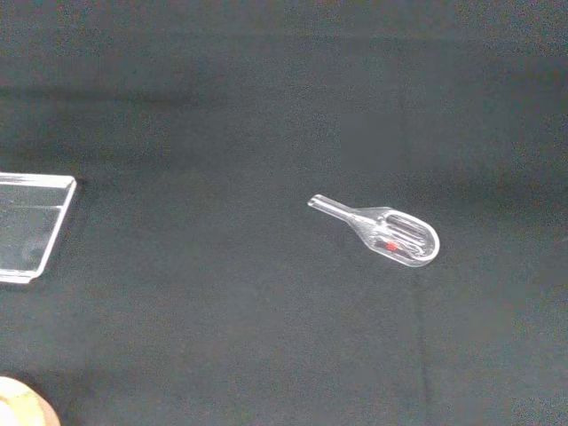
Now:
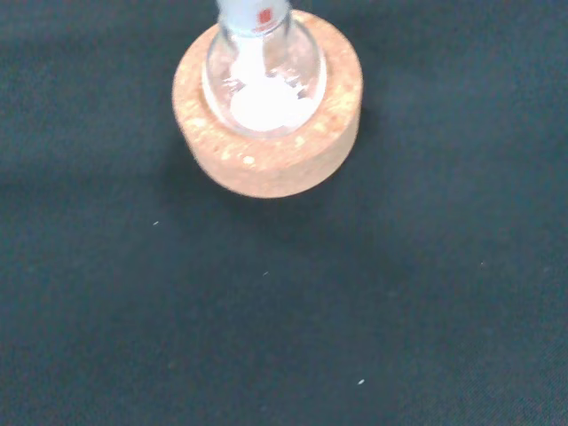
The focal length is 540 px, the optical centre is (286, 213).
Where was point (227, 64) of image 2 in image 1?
out of view
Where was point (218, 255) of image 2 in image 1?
out of view
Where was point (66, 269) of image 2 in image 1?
out of view
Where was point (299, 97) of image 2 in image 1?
out of view
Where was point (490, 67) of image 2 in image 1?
out of view
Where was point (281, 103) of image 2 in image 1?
out of view
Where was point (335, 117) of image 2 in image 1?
out of view
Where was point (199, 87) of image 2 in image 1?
out of view
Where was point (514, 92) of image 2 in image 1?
out of view
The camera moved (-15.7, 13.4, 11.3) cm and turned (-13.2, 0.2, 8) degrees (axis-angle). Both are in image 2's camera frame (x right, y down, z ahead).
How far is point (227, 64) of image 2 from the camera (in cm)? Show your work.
In image 1: out of view, so can't triangulate
Depth ≈ 20.7 cm
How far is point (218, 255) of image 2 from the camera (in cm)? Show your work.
In image 1: out of view, so can't triangulate
Depth ≈ 22.8 cm
